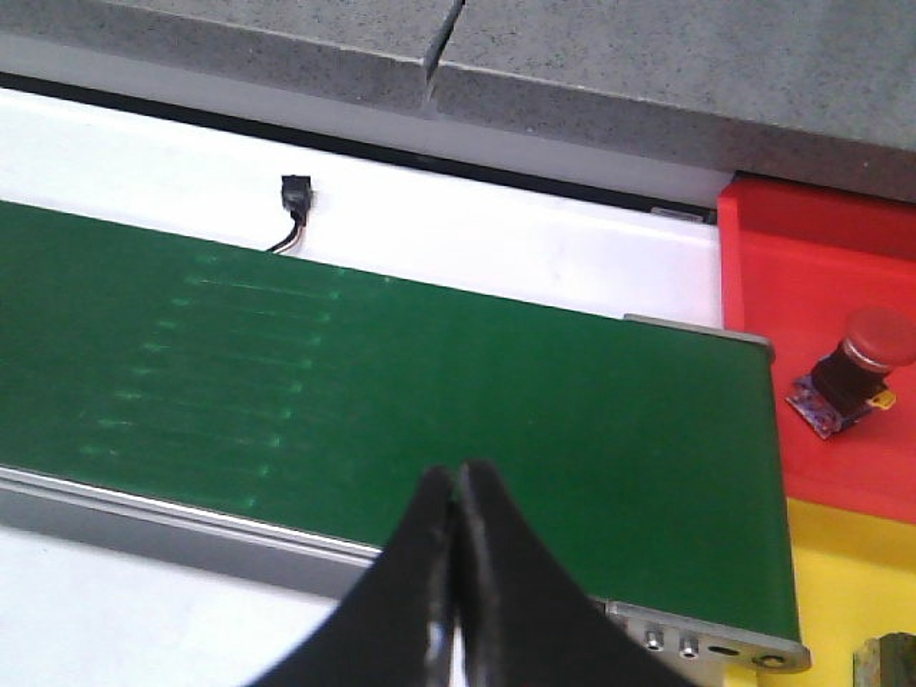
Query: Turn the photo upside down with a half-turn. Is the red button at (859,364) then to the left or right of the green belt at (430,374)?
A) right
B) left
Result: B) left
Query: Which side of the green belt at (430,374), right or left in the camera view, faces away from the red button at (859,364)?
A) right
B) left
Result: B) left
